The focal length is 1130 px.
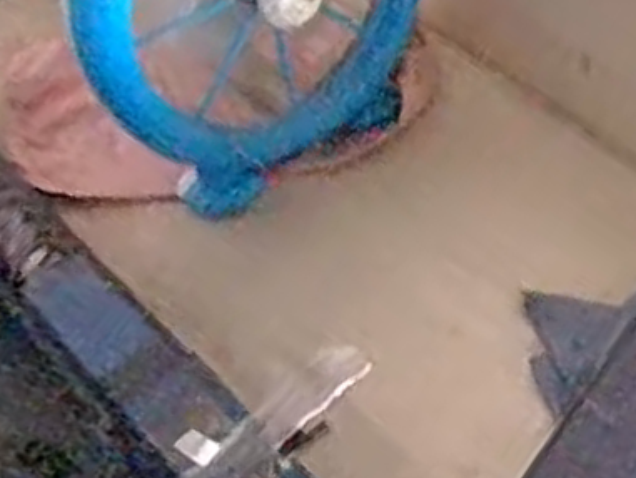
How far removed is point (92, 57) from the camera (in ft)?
2.178

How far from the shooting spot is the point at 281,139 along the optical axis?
758mm

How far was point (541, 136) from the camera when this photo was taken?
753 mm

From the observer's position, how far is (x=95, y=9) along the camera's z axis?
25.55 inches

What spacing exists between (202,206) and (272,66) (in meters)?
0.102

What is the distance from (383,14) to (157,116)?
0.163 meters

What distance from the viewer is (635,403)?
1.932ft

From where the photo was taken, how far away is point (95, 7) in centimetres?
64.9

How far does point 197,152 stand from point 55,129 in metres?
0.126

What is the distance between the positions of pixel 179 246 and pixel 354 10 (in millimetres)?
208

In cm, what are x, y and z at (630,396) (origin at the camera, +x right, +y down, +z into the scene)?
(16.7, 8.5, 59.1)

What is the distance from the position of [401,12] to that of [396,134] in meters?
0.082

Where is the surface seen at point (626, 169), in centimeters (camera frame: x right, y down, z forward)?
(20.3, -4.6, 72.5)

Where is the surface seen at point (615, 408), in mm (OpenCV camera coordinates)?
(158, 91, 590)

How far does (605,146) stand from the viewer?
0.734 meters

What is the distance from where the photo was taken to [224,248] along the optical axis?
75.3 cm

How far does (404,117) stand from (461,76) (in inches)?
2.03

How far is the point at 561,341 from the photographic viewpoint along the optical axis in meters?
0.633
